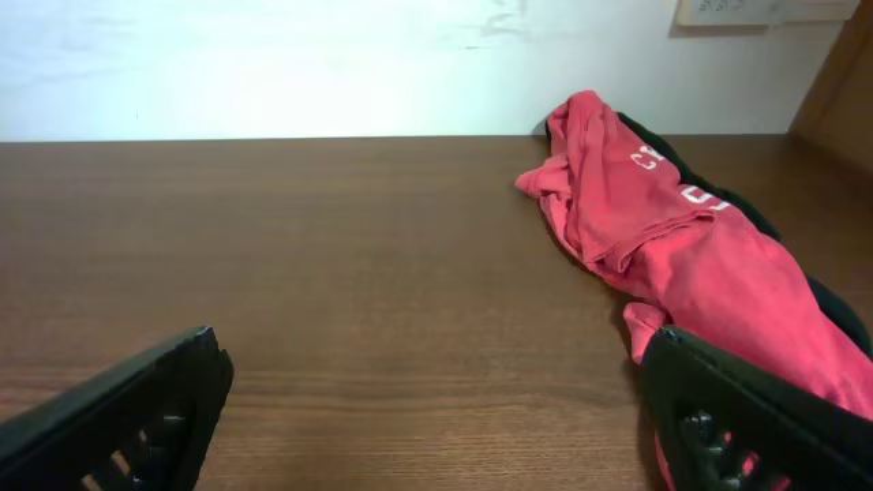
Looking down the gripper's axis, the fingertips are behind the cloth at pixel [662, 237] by 23.9 cm.
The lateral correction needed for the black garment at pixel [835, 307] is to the right.
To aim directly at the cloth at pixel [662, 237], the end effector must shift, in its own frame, down.
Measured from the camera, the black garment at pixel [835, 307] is 30.4 cm away.
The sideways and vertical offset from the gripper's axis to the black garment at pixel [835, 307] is 27.8 cm right and 9.5 cm down.
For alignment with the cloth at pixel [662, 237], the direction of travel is right.
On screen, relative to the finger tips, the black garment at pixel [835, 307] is higher.
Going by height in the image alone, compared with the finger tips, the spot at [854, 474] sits lower.
